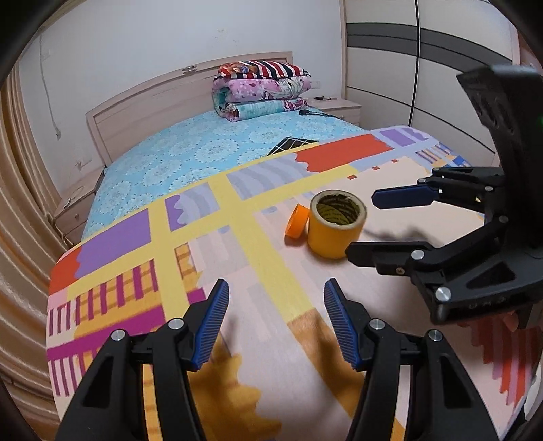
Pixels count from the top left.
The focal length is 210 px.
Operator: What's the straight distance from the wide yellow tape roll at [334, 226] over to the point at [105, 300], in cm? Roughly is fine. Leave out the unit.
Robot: 24
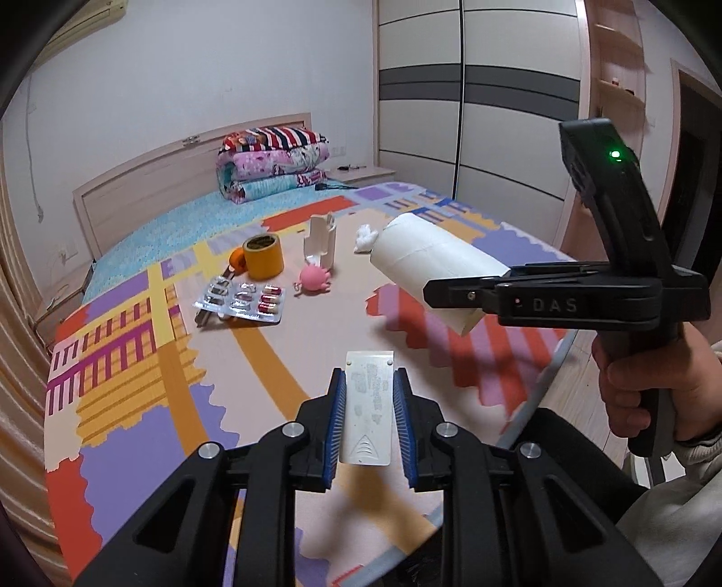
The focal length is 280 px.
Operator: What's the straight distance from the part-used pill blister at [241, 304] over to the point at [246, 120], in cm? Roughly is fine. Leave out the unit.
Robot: 187
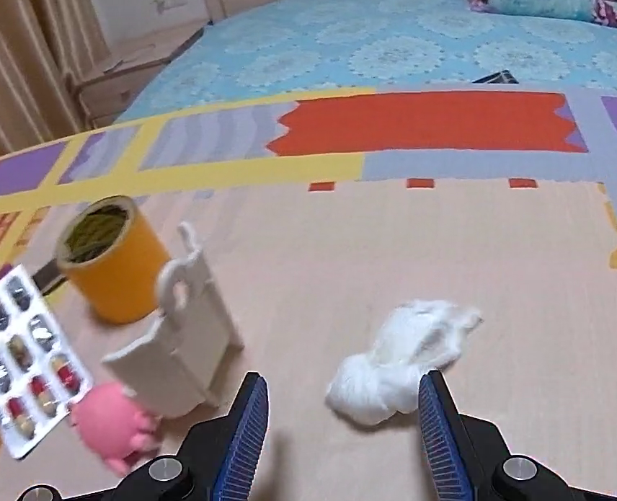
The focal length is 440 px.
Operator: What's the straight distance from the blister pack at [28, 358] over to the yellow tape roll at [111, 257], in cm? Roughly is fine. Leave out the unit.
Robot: 8
